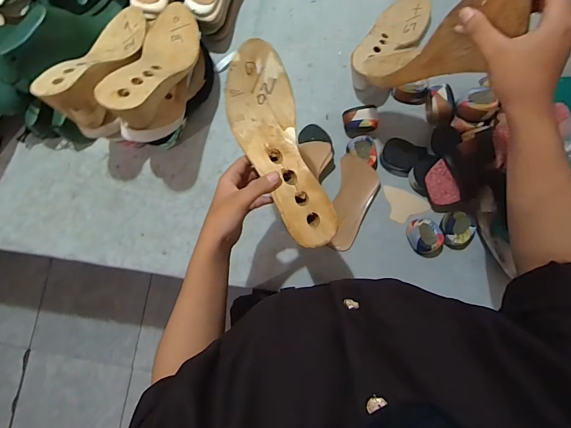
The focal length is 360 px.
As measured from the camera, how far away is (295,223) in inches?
16.13

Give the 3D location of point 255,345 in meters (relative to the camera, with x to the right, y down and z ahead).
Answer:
(-0.026, 0.114, 0.307)

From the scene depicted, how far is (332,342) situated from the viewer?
11.20 inches

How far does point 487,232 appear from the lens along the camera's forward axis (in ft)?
1.936

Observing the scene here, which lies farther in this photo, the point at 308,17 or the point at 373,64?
the point at 308,17

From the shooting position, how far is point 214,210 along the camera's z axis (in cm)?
41.8

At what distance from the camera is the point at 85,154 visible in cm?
67.8

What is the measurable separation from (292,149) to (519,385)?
1.018 ft

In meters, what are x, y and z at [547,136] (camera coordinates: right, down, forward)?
(0.251, -0.075, 0.342)

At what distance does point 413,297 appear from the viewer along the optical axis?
0.364 m

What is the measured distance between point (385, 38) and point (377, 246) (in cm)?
37.9

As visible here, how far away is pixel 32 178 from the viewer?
2.195ft

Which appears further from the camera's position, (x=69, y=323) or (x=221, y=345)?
(x=69, y=323)

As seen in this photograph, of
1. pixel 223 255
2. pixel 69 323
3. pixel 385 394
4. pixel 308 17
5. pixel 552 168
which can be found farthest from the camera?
pixel 69 323

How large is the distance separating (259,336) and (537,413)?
20.8 centimetres

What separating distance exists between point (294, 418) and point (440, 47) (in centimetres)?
40.1

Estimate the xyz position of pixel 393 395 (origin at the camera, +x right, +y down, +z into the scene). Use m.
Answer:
(0.073, 0.123, 0.241)

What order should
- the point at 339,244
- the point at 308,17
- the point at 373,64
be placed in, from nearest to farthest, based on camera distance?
the point at 373,64, the point at 339,244, the point at 308,17

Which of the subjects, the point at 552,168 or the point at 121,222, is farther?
the point at 121,222

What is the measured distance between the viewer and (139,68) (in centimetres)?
51.5

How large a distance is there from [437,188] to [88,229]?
627 millimetres

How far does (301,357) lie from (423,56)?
14.37 inches

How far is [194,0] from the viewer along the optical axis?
60.3cm
